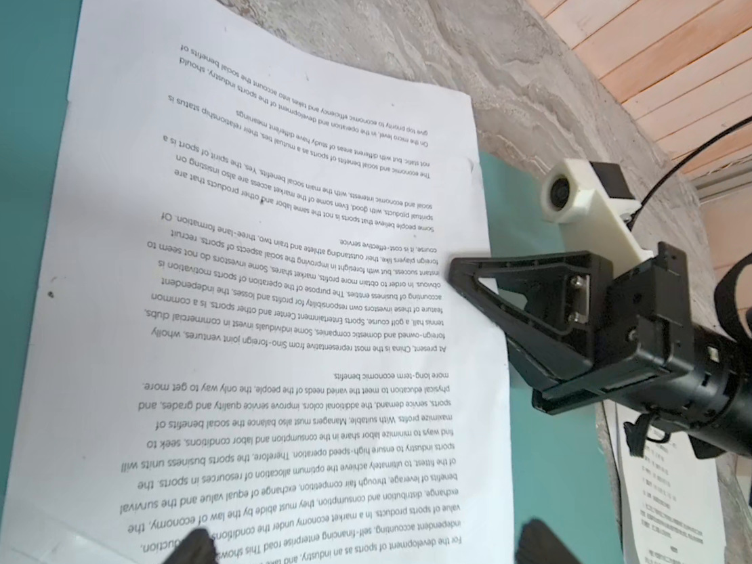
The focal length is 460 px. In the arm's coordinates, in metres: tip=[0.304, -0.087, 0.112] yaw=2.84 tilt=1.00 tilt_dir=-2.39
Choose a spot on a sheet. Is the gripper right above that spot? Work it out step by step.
Sheet: pixel (264, 384)
Where the gripper would land: (192, 517)
Error right in the image ≈ 0.024 m
Error up in the image ≈ 0.047 m
Image right, in the arm's axes = (cos(yaw), sin(yaw)) = (cos(2.84), sin(2.84)) = (-0.955, 0.297)
Image up, in the arm's axes = (-sin(yaw), cos(yaw)) = (-0.297, -0.955)
Move = error right × image right + error up × image up = 0.024 × (-0.955, 0.297) + 0.047 × (-0.297, -0.955) = (-0.037, -0.038) m
New position = tip + move = (0.304, -0.087) + (-0.037, -0.038) = (0.267, -0.125) m
Length of the move = √((-0.037)² + (-0.038)²) = 0.053 m
Lined up (within 0.02 m)? 0.053 ≥ 0.02, so no
